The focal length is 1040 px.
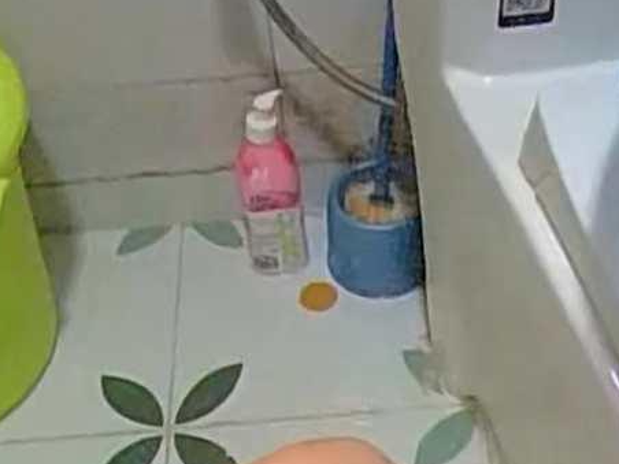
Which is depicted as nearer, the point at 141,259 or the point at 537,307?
the point at 537,307

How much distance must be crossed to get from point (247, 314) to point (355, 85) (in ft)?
0.906

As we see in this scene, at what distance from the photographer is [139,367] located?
3.556 feet

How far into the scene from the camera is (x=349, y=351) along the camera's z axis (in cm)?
105.5

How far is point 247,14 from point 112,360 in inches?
14.95

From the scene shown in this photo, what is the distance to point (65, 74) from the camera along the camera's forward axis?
3.552 ft

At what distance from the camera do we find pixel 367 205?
1.076 metres

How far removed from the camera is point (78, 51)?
106.5 centimetres

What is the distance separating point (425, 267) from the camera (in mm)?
1055

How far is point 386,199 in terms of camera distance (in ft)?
3.474

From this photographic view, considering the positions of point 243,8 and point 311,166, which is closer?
point 243,8

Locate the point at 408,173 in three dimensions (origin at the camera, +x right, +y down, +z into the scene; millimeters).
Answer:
(100, -59, 1034)

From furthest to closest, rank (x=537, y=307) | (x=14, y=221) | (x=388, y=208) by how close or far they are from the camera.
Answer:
1. (x=388, y=208)
2. (x=537, y=307)
3. (x=14, y=221)

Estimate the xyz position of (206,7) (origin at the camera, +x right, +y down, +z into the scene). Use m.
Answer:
(-0.096, -0.211, 0.982)

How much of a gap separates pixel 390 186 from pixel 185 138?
227 millimetres

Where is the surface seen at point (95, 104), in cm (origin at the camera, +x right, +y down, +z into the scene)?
(-22.3, -13.3, 110.0)

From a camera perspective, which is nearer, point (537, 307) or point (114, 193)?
point (537, 307)

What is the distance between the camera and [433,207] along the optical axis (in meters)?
1.018

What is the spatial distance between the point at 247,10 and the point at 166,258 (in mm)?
305

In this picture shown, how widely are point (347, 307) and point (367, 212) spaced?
0.333 ft

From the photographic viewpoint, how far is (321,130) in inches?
41.71

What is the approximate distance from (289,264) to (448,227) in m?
0.187

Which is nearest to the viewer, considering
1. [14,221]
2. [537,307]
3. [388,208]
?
[14,221]
